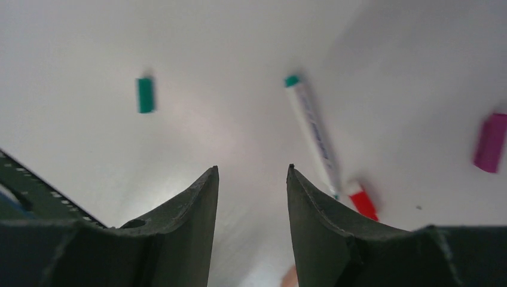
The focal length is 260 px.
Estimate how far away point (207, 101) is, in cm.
22.5
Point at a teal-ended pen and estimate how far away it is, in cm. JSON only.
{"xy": [311, 128], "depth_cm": 20.9}
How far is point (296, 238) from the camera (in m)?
0.112
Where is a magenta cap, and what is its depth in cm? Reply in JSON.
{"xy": [491, 142], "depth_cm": 17.8}
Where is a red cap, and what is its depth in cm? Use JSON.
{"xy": [363, 202], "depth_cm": 21.3}
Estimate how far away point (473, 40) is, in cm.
16.7
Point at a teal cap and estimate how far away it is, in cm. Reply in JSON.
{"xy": [145, 94], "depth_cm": 23.1}
